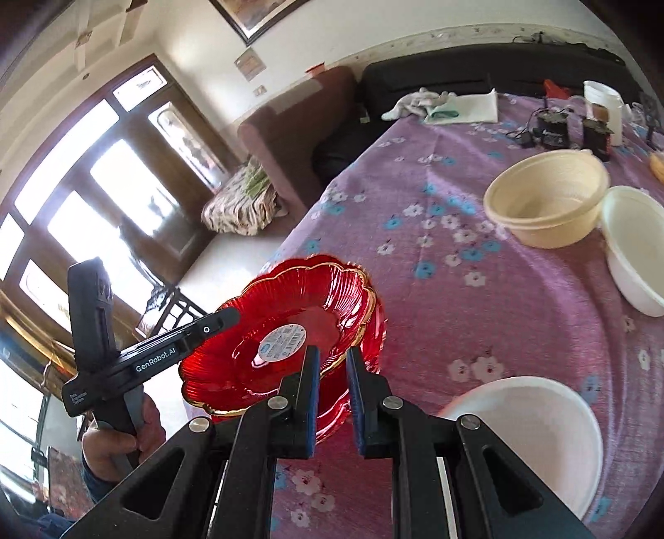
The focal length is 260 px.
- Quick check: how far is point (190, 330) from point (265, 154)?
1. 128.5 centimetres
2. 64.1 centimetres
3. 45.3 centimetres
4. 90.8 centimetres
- 1. 128.5 centimetres
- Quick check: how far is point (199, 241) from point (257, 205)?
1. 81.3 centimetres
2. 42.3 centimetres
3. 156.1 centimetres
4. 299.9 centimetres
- 3. 156.1 centimetres
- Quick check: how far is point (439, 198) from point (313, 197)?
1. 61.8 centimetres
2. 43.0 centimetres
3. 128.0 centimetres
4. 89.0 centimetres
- 3. 128.0 centimetres
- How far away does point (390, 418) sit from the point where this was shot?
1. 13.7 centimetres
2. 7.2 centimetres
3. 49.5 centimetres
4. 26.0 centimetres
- 2. 7.2 centimetres
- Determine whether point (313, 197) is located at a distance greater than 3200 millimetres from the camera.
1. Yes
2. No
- 2. No
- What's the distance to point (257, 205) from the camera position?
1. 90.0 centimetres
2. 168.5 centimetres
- 2. 168.5 centimetres
